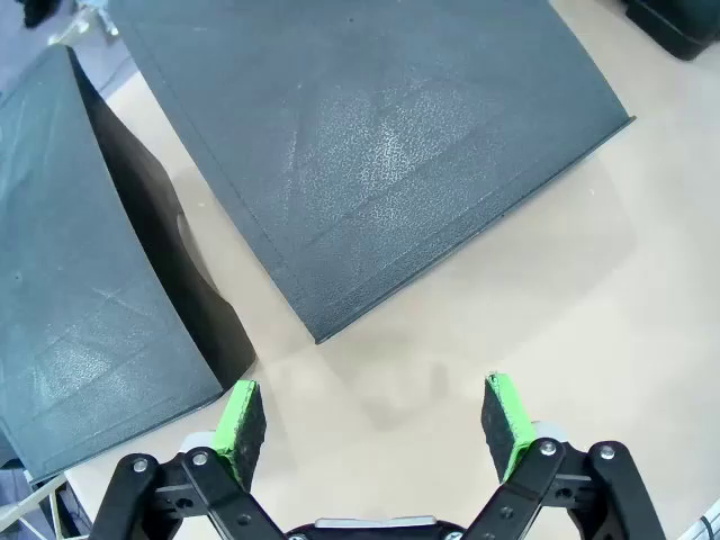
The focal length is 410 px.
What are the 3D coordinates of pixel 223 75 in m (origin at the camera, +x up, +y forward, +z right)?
(0.100, 0.181, -0.069)

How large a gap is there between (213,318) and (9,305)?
0.483ft

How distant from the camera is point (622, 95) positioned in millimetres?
240

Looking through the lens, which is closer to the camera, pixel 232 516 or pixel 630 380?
pixel 232 516

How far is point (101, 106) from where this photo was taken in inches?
8.19

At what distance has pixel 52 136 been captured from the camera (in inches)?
7.19

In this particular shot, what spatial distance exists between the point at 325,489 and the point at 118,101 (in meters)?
0.362

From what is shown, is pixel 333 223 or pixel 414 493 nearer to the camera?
pixel 333 223

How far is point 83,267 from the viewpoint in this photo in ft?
0.626

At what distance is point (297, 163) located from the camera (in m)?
0.185

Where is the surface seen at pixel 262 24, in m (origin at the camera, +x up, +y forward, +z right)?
(0.128, 0.179, -0.050)

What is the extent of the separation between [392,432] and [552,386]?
0.345 ft

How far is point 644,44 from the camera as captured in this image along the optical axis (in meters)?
0.241

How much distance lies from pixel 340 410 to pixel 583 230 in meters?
0.195

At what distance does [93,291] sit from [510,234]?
25.0 cm

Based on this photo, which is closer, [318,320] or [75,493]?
[318,320]

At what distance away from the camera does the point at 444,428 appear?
0.771ft

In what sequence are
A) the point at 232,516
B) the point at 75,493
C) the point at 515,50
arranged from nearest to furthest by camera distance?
the point at 232,516
the point at 515,50
the point at 75,493

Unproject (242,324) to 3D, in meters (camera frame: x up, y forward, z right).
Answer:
(-0.034, 0.261, -0.078)

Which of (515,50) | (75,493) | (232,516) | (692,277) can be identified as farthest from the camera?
(75,493)

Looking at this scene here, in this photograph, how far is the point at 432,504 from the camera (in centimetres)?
22.9

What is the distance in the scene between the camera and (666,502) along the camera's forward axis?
20.0cm

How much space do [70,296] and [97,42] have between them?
83.22 inches
